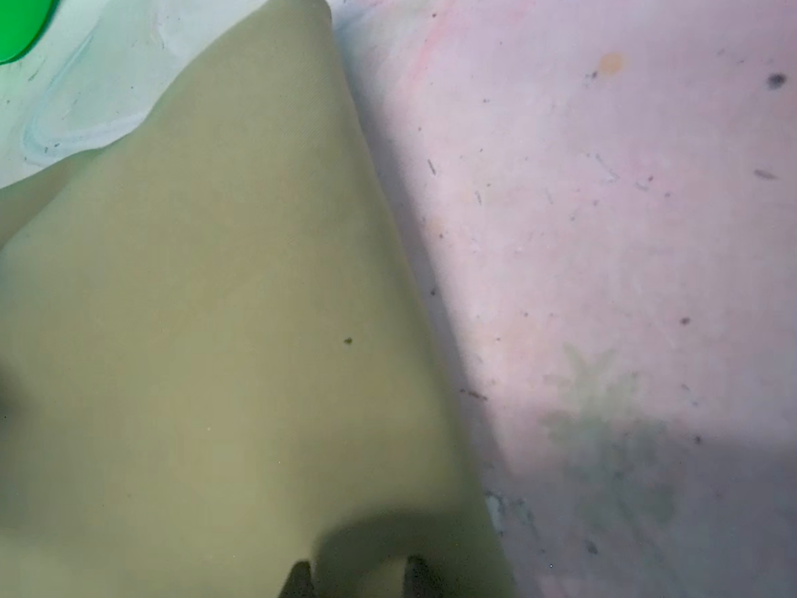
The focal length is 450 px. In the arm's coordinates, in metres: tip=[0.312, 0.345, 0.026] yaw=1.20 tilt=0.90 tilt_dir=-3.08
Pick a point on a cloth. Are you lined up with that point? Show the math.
Cloth: pixel (168, 401)
Where the gripper would land if it went straight down: (358, 572)
Offset right in the image: about -0.053 m
Offset up in the image: about 0.036 m
Image right, in the arm's axes = (cos(yaw), sin(yaw)) = (cos(1.20), sin(1.20)) = (0.362, 0.932)
Image up, in the arm's axes = (-sin(yaw), cos(yaw)) = (-0.932, 0.362)
Move = offset right * image right + offset up * image up = -0.053 * (0.362, 0.932) + 0.036 * (-0.932, 0.362) = (-0.053, -0.036) m
New position = tip + move = (0.312, 0.345) + (-0.053, -0.036) = (0.259, 0.309) m
Length of the move = sqrt((-0.053)^2 + (-0.036)^2) = 0.064 m
Lined up (within 0.02 m)? 0.064 >= 0.02, so no
